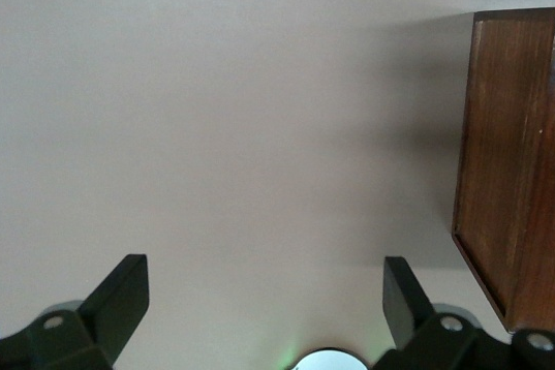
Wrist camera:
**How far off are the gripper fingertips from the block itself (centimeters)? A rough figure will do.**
35

